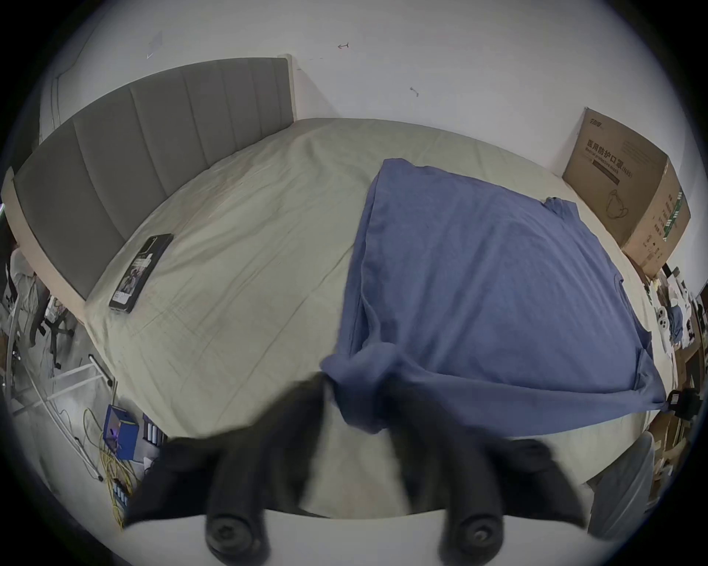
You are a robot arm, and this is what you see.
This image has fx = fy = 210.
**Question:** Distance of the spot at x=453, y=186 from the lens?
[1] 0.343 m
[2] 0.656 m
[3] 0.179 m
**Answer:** [1]

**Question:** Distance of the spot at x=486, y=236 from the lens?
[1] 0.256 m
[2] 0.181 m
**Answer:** [1]

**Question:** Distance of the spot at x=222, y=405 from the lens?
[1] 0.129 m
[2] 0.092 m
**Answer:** [1]

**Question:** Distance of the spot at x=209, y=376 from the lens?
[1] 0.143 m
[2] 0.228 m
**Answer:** [1]

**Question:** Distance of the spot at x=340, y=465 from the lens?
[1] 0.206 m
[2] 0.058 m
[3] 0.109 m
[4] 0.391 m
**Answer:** [3]

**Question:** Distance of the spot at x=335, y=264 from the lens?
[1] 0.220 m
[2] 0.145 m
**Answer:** [1]

